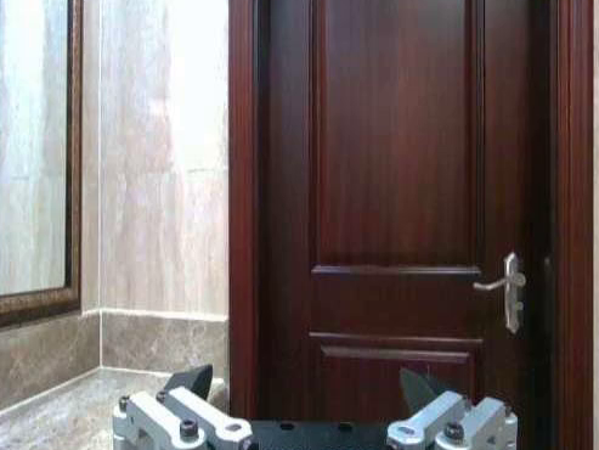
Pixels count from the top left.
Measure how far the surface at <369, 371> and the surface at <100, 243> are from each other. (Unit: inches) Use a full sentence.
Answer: A string stretched from the surface at <369, 371> to the surface at <100, 243> would measure 31.9 inches.
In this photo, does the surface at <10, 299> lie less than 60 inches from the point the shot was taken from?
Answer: yes
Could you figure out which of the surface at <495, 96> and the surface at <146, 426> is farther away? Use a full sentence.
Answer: In terms of distance to the camera, between the surface at <495, 96> and the surface at <146, 426> the larger belongs to the surface at <495, 96>.
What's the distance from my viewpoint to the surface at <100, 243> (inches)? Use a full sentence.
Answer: From the lens, the surface at <100, 243> is about 44.2 inches away.
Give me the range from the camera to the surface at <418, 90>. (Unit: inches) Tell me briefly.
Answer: The camera depth at the surface at <418, 90> is 43.1 inches.
